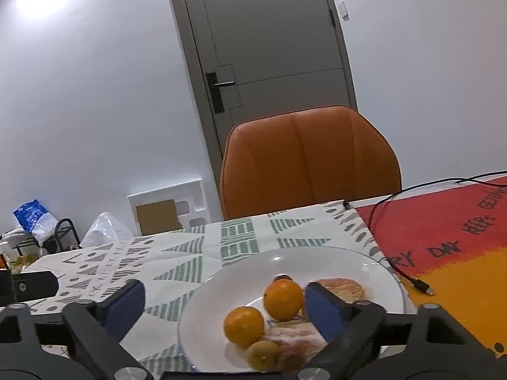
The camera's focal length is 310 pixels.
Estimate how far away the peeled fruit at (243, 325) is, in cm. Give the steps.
Real size ≈ 3.8 cm
Edges: (226, 336), (262, 315)
Size in the image = sqrt((262 - 226)^2 + (336 - 315)^2) = 42 px
Depth = focal length * real size / size in the image = 310 * 3.8 / 42 = 28.0 cm
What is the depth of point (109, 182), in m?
1.833
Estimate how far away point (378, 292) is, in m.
0.262
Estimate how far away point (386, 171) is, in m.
0.724
